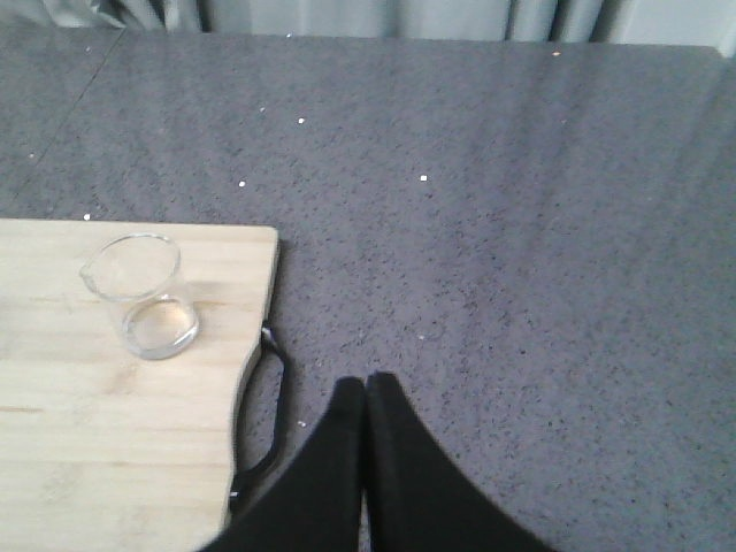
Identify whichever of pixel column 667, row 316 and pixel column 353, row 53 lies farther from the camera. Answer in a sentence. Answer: In this photo, of pixel column 667, row 316 and pixel column 353, row 53, the more distant one is pixel column 353, row 53.
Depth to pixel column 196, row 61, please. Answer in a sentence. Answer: The camera sees pixel column 196, row 61 at a depth of 60.2 cm.
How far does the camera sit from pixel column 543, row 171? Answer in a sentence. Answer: Pixel column 543, row 171 is at a depth of 49.2 cm.
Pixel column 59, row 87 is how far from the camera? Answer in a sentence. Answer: The photo places pixel column 59, row 87 at a depth of 56.2 cm.
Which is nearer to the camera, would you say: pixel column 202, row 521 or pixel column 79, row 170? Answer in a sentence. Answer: Out of pixel column 202, row 521 and pixel column 79, row 170, closest to the camera is pixel column 202, row 521.
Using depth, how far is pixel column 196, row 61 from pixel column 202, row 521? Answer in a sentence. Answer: Pixel column 196, row 61 and pixel column 202, row 521 are 48.4 cm apart.
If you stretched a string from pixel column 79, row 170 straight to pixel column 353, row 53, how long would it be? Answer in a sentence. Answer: The distance separating pixel column 79, row 170 and pixel column 353, row 53 is roughly 30.8 cm.
